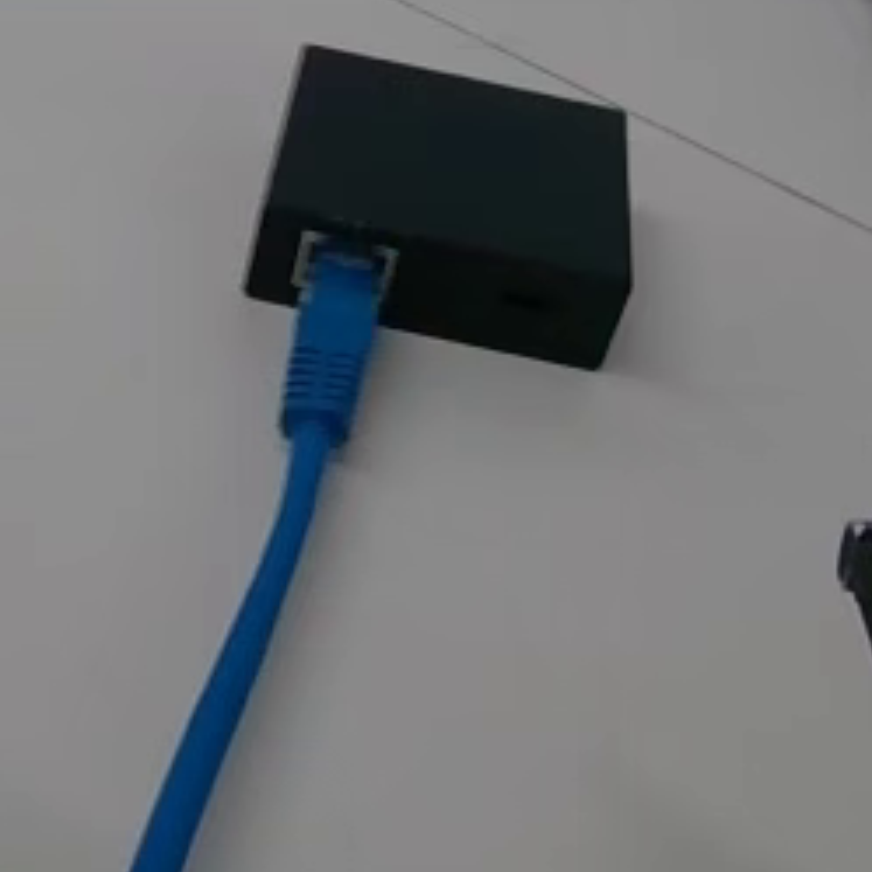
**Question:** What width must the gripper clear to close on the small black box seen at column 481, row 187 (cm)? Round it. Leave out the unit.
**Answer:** 5

